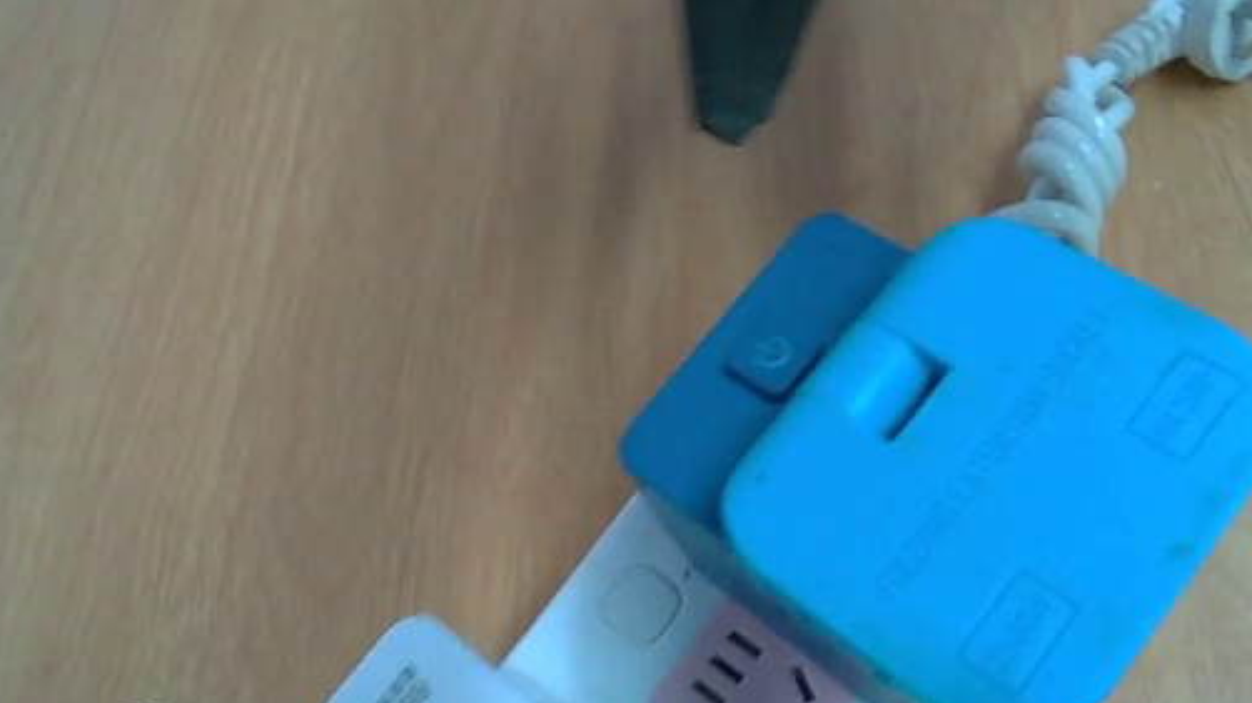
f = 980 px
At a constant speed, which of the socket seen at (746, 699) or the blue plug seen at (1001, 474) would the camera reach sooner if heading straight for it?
the blue plug
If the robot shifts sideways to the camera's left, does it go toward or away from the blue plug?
away from
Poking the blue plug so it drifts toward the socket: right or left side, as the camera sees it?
right
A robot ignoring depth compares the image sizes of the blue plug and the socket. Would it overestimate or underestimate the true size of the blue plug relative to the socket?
overestimate
